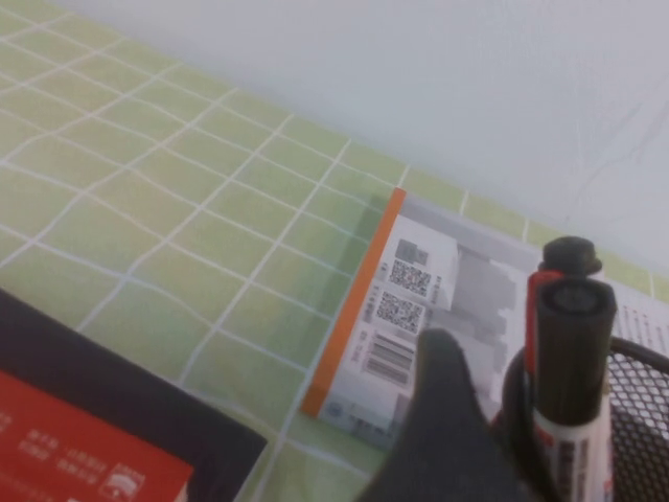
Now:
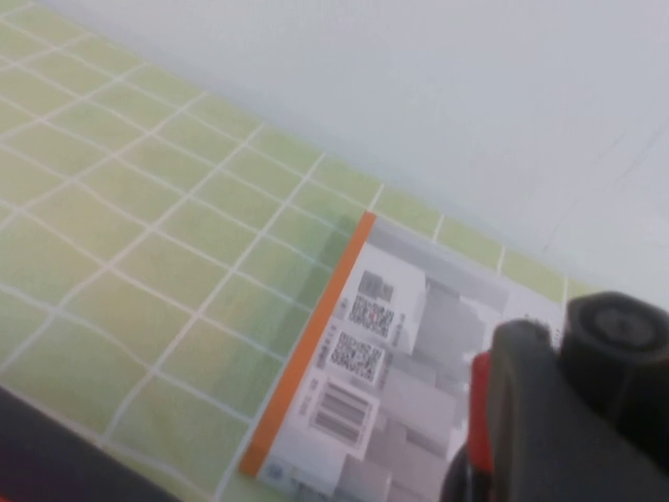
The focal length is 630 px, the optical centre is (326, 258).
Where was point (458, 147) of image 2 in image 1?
[479, 125]
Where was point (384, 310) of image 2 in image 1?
[421, 272]
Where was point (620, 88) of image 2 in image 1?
[631, 58]
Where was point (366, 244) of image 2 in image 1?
[399, 216]
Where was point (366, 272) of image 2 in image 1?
[401, 240]
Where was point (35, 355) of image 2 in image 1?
[110, 315]
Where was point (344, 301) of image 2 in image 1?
[384, 265]
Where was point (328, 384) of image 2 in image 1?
[376, 335]
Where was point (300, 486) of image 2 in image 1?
[359, 422]
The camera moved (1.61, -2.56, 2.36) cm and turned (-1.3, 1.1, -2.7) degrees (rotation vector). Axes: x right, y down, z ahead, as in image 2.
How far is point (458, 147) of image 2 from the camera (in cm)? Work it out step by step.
In image 1: (479, 125)
Lens distortion: small
Corrected for the turn = (479, 125) rotated by (1.3, -1.1, 2.7) degrees = (473, 118)
Parallax in y = 118 − 147 = -29 px
Pixels from centre = 118 − 258 = -140 px
Depth = (focal length × move down − pixels from centre × move ahead) / parallax = (630 × (-2.56) − (-140) × 2.36) / (-29) = (-1612.8 − (-330.4)) / (-29) = -1282.4 / (-29) = 44.2 cm
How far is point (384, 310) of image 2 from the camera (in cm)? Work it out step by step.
In image 1: (421, 272)
Lens distortion: small
Corrected for the turn = (421, 272) rotated by (1.3, -1.1, 2.7) degrees = (408, 262)
Parallax in y = 262 − 310 = -48 px
Pixels from centre = 262 − 258 = 4 px
Depth = (focal length × move down − pixels from centre × move ahead) / parallax = (630 × (-2.56) − 4 × 2.36) / (-48) = (-1612.8 − 9.44) / (-48) = -1622.24 / (-48) = 33.8 cm
